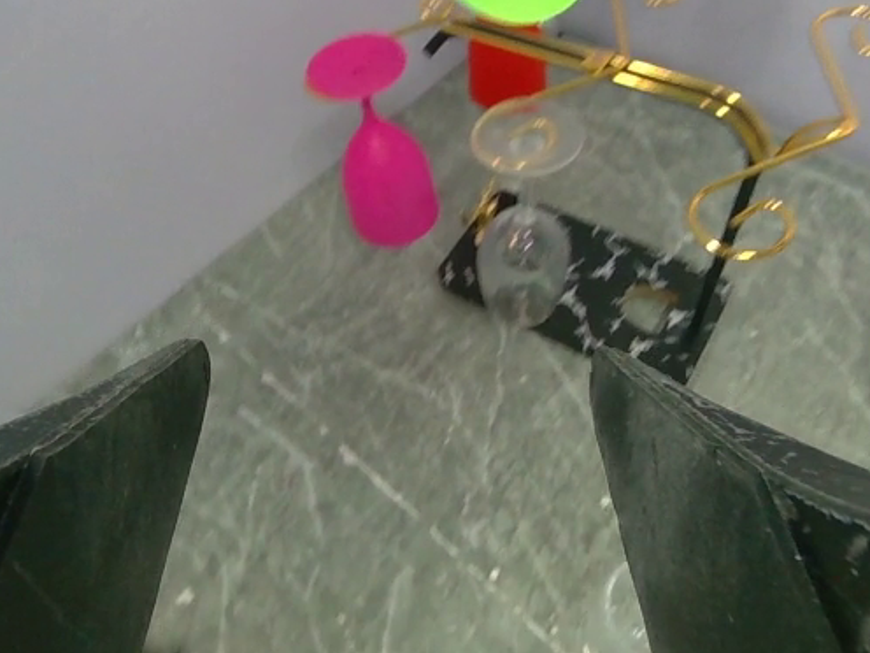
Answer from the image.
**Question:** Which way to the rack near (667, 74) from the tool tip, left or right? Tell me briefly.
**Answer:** With respect to the fingers, the rack near (667, 74) is located on the right.

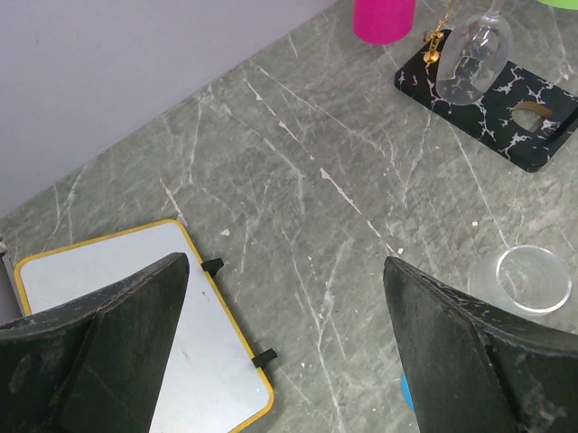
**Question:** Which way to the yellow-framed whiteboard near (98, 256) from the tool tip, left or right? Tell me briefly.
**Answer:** With respect to the fingers, the yellow-framed whiteboard near (98, 256) is located on the left.

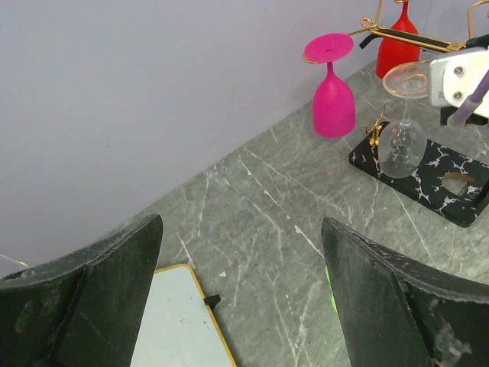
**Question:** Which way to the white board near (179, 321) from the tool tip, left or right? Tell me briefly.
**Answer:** With respect to the fingers, the white board near (179, 321) is located on the left.

